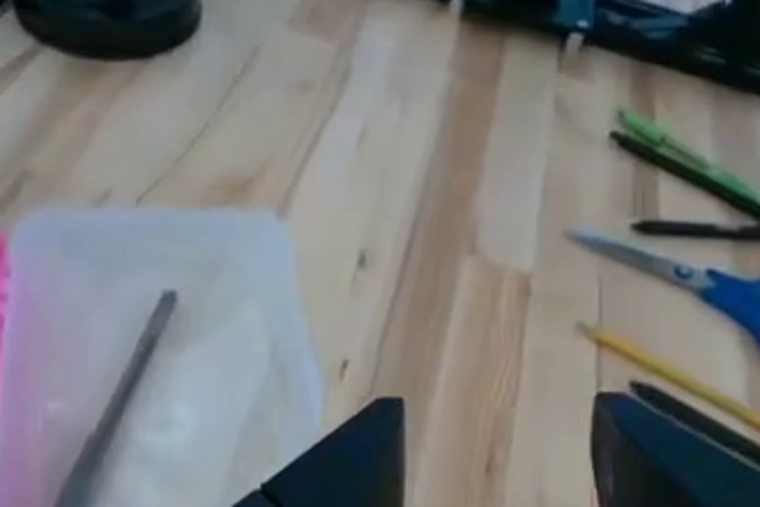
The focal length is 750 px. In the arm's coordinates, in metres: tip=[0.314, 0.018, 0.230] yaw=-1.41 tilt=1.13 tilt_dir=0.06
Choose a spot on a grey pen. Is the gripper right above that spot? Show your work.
Grey pen: at (74, 494)
Spot straight below the gripper: below the picture
Offset right in the picture ≈ -0.120 m
Offset up in the picture ≈ 0.099 m
Picture right, in the arm's axes = (cos(yaw), sin(yaw)) = (cos(-1.41), sin(-1.41)) = (0.160, -0.987)
Picture up, in the arm's axes = (-sin(yaw), cos(yaw)) = (0.987, 0.160)
Move = offset right × picture right + offset up × picture up = -0.120 × (0.160, -0.987) + 0.099 × (0.987, 0.160) = (0.079, 0.134) m
Goal = tip + move = (0.314, 0.018) + (0.079, 0.134) = (0.393, 0.152) m
Length of the move = √(0.079² + 0.134²) = 0.156 m
Lined up (within 0.02 m)? 0.156 ≥ 0.02, so no
